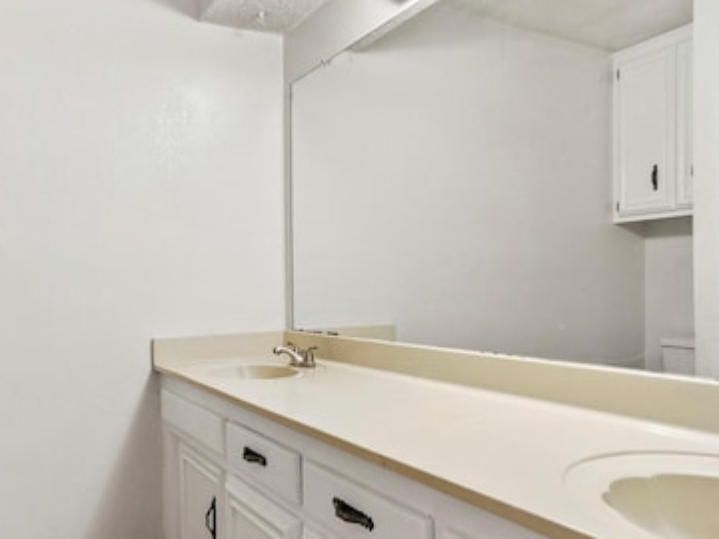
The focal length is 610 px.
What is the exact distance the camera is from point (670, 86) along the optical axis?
47.3 inches

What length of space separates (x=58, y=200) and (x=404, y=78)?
47.5 inches

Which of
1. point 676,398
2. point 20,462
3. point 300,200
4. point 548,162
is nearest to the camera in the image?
point 676,398

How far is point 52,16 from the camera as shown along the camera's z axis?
210 cm

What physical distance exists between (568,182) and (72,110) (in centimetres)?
163

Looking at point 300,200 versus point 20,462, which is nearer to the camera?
point 20,462

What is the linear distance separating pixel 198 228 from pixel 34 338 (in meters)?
0.67

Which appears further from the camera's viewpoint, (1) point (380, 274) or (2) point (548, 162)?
(1) point (380, 274)

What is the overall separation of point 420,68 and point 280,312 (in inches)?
42.7

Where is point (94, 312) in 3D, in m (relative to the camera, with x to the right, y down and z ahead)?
(-0.92, 0.15, 2.11)

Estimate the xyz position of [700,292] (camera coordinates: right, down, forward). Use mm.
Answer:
(635, 45, 1146)

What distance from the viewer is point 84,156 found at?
83.1 inches

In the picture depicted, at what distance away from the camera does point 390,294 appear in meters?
2.02

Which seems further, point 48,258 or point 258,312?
point 258,312

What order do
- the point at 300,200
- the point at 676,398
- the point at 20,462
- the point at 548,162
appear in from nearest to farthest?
the point at 676,398
the point at 548,162
the point at 20,462
the point at 300,200

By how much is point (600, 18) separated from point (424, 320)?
92 centimetres

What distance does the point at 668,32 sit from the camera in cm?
121

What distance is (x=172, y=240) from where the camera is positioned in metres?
2.25

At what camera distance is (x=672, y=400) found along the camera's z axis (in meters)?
1.15

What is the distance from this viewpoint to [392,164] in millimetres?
2030

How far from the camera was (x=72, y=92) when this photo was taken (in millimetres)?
2105

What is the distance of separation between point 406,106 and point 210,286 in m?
0.98

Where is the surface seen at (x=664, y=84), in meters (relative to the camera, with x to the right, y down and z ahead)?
(0.59, -0.35, 1.21)
